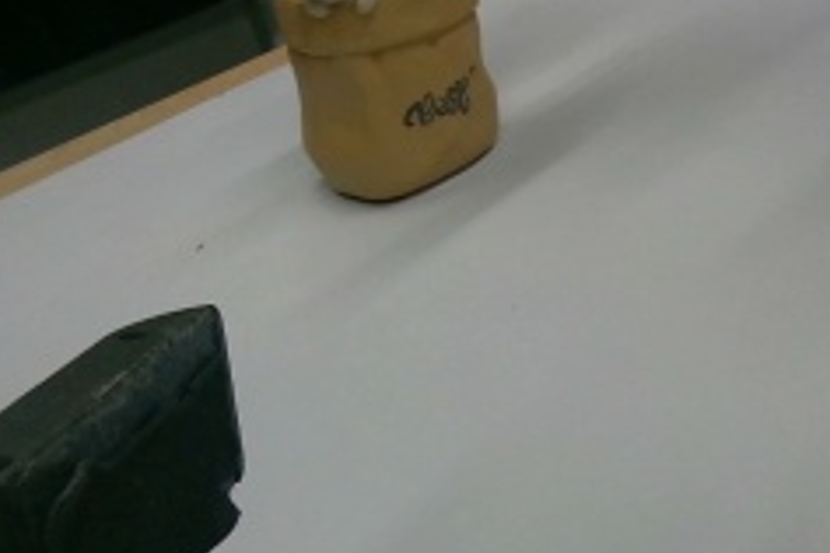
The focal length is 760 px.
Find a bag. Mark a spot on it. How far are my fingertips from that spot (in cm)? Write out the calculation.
Where the fingertips would meet: pixel (593, 388), depth ≈ 11.2 cm
Bag: pixel (397, 103), depth ≈ 29.0 cm
Ahead = object depth − fingertip depth = 29.0 − 11.2 = 17.8 cm
Right of the fingertips ≈ -5.9 cm
Down from the fingertips ≈ -10.6 cm
Straight-line distance = √(ahead² + right² + down²) = √(17.8² + (-5.9)² + (-10.6)²) = 21.5 cm
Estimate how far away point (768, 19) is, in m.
0.412
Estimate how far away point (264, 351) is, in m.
0.252
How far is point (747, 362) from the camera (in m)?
0.217
